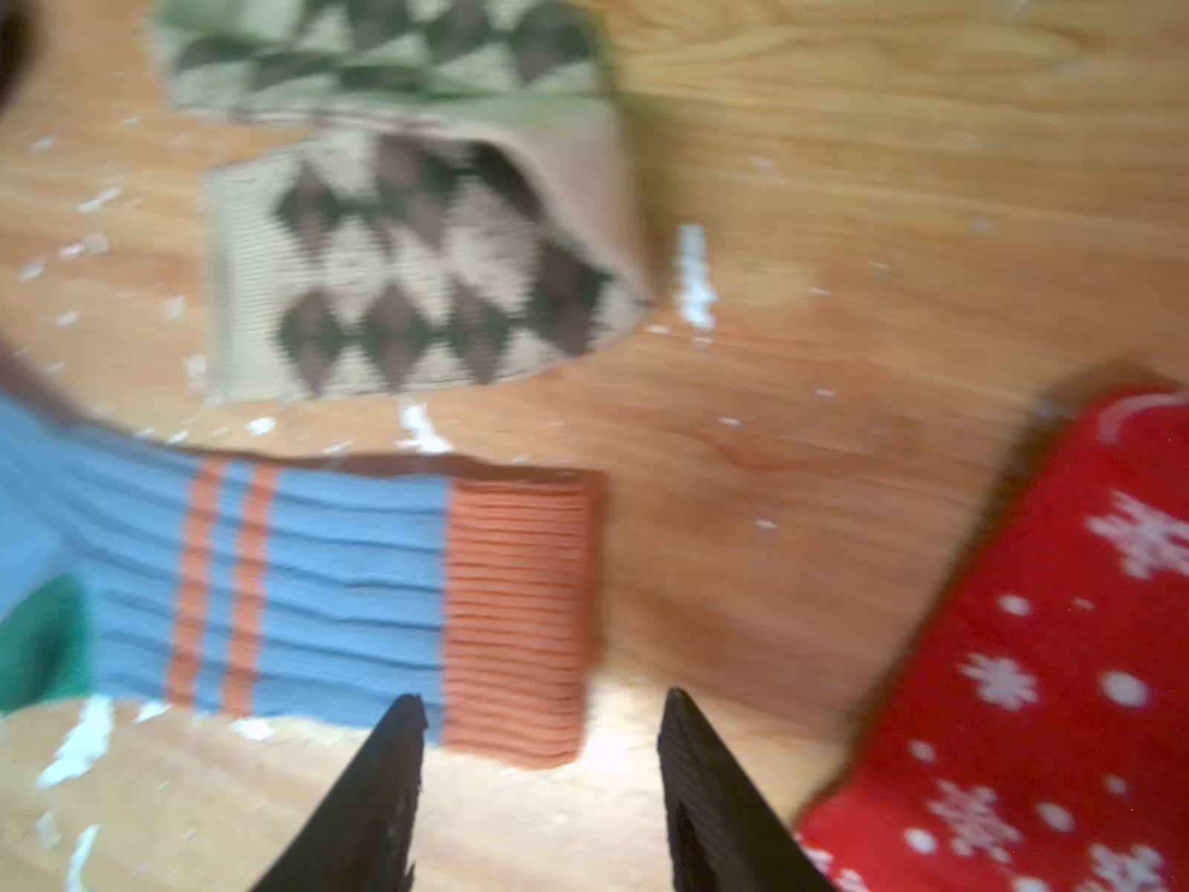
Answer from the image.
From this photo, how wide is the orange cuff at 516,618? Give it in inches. It measures about 1.8 in.
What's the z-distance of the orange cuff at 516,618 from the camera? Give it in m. Its depth is about 0.144 m.
